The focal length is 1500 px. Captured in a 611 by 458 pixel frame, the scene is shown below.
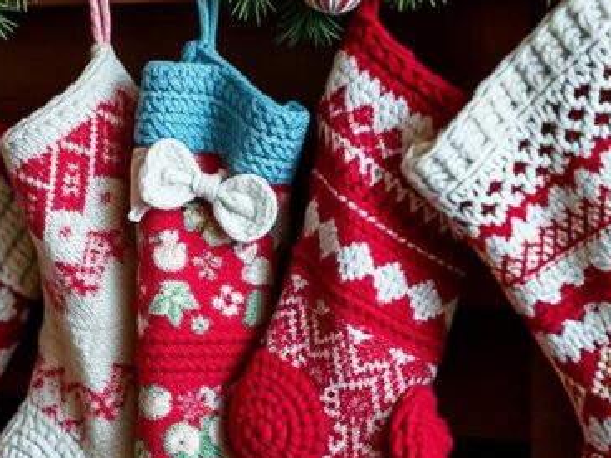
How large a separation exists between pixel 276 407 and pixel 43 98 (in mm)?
371

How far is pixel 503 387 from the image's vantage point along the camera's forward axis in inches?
48.3

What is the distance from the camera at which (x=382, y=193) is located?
3.67 ft

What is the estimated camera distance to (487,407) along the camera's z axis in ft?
4.05

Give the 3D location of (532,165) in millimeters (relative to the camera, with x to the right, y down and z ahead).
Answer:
(156, -44, 1073)

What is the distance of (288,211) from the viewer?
1202 mm

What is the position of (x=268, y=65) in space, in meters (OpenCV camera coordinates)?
(-0.03, -0.13, 1.24)

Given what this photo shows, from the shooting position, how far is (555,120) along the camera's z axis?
106 cm

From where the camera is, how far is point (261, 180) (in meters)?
1.14

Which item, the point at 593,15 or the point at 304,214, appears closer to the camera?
the point at 593,15

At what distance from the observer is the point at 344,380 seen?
3.75ft

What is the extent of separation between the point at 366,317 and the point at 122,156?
0.25 meters

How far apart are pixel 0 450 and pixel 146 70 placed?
1.20 ft

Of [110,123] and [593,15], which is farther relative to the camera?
[110,123]

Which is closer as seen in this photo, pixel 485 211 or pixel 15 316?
pixel 485 211

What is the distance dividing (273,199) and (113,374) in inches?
8.6

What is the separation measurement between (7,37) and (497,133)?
482 mm

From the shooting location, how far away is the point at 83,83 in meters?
1.21

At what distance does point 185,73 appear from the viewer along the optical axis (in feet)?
3.80

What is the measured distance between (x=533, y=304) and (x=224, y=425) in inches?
10.4

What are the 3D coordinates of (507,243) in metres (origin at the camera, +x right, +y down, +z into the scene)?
(0.14, 0.01, 1.07)
